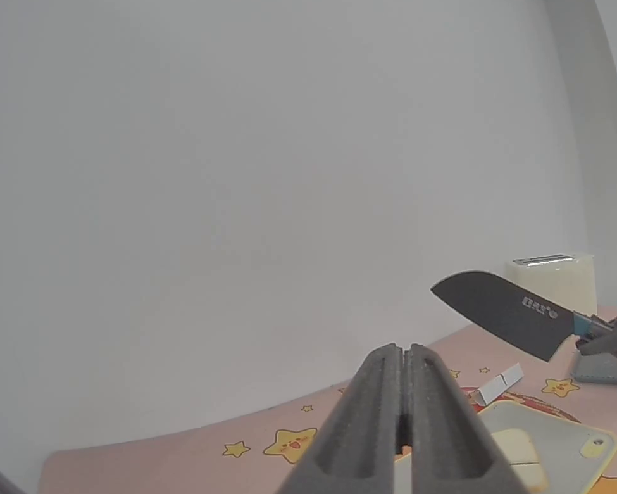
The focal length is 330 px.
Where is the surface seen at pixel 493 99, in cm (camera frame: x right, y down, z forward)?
(59.7, -47.6, 89.5)

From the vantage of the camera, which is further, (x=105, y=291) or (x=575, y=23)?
(x=575, y=23)

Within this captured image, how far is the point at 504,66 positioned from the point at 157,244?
1.223 metres

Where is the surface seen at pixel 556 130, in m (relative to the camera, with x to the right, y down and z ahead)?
(1.095, -0.498, 1.140)

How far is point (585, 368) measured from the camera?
1.429 ft

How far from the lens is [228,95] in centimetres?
52.3

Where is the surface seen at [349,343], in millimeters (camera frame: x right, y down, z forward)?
(74, 187, 638)

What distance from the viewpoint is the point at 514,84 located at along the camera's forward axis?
0.966 metres

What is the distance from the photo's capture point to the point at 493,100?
2.938ft

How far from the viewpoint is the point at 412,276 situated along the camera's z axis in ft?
2.351

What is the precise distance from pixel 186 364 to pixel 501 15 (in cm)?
151.4

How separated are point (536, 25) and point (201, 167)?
1.711 metres

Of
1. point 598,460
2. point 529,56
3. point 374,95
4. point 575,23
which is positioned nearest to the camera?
point 598,460

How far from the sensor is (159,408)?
0.483m

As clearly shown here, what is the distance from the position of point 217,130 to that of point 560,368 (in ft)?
2.376

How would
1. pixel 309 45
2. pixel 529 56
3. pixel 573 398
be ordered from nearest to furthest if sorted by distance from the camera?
pixel 573 398, pixel 309 45, pixel 529 56

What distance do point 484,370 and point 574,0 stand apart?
203.9 centimetres

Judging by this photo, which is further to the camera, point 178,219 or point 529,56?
point 529,56

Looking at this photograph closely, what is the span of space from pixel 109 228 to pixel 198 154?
0.171 metres

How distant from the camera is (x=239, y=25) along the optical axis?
520 mm

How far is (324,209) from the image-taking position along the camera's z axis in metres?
0.613

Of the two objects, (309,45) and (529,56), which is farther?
(529,56)

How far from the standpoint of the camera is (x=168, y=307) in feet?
1.621
